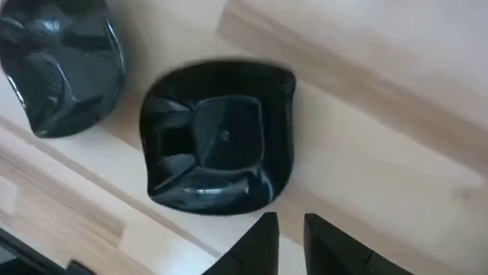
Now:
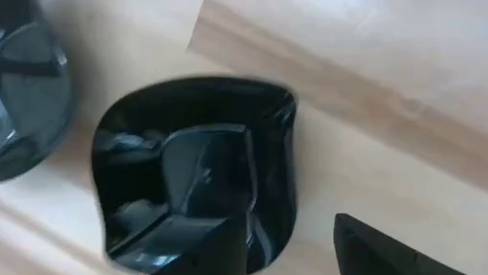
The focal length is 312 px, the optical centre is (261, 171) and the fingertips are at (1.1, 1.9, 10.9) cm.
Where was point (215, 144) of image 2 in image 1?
[233, 111]
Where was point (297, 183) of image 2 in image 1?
[294, 142]
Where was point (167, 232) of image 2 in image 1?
[196, 178]
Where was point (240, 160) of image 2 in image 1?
[252, 124]
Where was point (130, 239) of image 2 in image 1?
[166, 183]
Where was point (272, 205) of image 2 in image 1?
[274, 159]
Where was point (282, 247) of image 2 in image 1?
[281, 189]
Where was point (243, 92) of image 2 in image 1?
[257, 71]
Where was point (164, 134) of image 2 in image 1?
[194, 102]
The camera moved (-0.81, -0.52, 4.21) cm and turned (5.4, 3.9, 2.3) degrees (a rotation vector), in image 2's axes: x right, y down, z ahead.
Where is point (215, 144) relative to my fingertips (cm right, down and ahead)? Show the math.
In image 1: (233, 111)
Lens distortion: small
With the camera's turn undone = (233, 111) rotated by (-5.4, -3.9, -2.3) degrees = (210, 142)
Disparity in x = 210 - 215 = -5 px, too small to triangulate
Depth by eye ≈ 11.5 cm
Right of the camera = (x - centre x) · depth / focal length = (215 - 261) · 11.5 / 312 = -1.7 cm
Down from the camera = (y - centre y) · depth / focal length = (144 - 171) · 11.5 / 312 = -1.0 cm
Offset = (right, down, depth) - fingertips = (-1.7, -1.0, 11.5) - (1.1, 1.9, 10.9) = (-2.8, -2.9, 0.6) cm
Between the fingers? no
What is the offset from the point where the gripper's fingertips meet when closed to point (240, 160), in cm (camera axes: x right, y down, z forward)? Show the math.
In image 1: (252, 124)
Lens distortion: small
With the camera's turn undone = (252, 124) rotated by (-5.4, -3.9, -2.3) degrees = (230, 154)
Disparity in x = 230 - 240 = -10 px
Pixels from centre = 230 - 261 = -31 px
Depth = (focal length · move right - pixels from centre · move ahead) / disparity = (312 · (-0.81) - (-31) · 4.21) / (-10) = (-252.72 - (-130.51)) / (-10) = -122.21 / (-10) = 12.2 cm
Right of the camera = (x - centre x) · depth / focal length = (240 - 261) · 12.2 / 312 = -0.8 cm
Down from the camera = (y - centre y) · depth / focal length = (160 - 171) · 12.2 / 312 = -0.4 cm
Offset = (right, down, depth) - fingertips = (-0.8, -0.4, 12.2) - (1.1, 1.9, 10.9) = (-1.9, -2.3, 1.3) cm
Between the fingers? no
